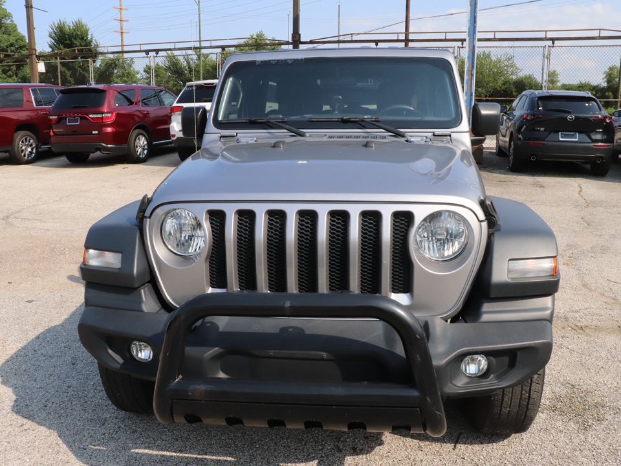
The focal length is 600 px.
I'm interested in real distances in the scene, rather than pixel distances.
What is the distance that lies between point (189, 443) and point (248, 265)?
100 cm

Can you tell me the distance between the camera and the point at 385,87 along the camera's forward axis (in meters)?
3.73

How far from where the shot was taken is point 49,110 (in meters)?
14.1

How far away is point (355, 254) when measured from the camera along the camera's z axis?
2.31 m

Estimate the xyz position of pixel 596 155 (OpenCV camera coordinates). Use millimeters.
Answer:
(5177, -1398, 10906)

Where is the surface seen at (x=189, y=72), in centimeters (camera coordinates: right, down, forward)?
(-451, -598, 2253)

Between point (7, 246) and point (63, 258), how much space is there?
94 centimetres

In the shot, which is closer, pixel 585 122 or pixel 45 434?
pixel 45 434

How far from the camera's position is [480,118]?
3.92m

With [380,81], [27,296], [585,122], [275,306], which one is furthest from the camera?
[585,122]

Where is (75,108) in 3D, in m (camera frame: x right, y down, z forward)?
(-4.92, -2.61, 12.62)

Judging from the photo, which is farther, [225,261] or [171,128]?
[171,128]

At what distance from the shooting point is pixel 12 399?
129 inches

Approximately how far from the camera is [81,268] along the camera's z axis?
2.63m

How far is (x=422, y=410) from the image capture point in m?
2.07

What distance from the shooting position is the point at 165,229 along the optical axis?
98.5 inches

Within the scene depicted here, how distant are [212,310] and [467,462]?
142cm

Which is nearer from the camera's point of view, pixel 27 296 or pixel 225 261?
pixel 225 261

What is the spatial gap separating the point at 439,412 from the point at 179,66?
82.7 feet

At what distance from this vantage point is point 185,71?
2583 centimetres

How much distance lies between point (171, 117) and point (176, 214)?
11.8 metres

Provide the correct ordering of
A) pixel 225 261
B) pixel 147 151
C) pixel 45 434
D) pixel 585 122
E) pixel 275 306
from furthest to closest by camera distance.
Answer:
1. pixel 147 151
2. pixel 585 122
3. pixel 45 434
4. pixel 225 261
5. pixel 275 306

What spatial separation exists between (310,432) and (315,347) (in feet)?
3.03
